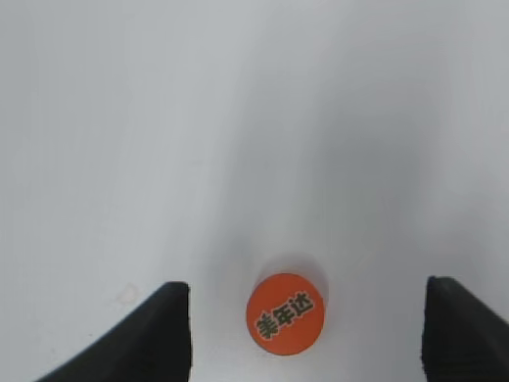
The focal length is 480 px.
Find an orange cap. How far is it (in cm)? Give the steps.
Location: (286, 306)
Edge pixels: (285, 273), (285, 355)
Apparent size = 355 − 273 = 82 px
Real size ≈ 2.9 cm
Depth = focal length × real size ÷ apparent size = 480 × 2.9 ÷ 82 = 17.0 cm
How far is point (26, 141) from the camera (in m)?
0.177
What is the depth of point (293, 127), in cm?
18.2
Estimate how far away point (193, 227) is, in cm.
17.9
